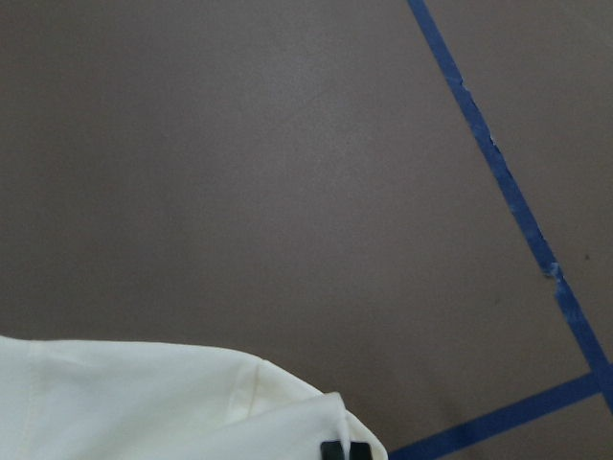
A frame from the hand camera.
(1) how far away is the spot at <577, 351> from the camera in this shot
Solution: About 22.2 cm.
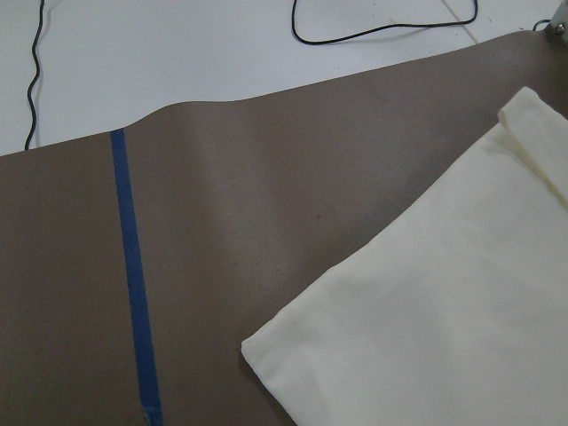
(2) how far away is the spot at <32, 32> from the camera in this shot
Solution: About 53.9 cm.
